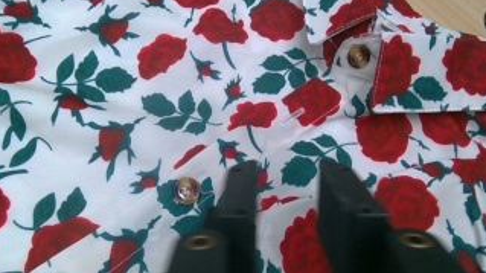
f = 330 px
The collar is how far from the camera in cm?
about 17.7 centimeters

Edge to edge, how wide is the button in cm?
about 1.2 centimeters

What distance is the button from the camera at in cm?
about 16.1 centimeters

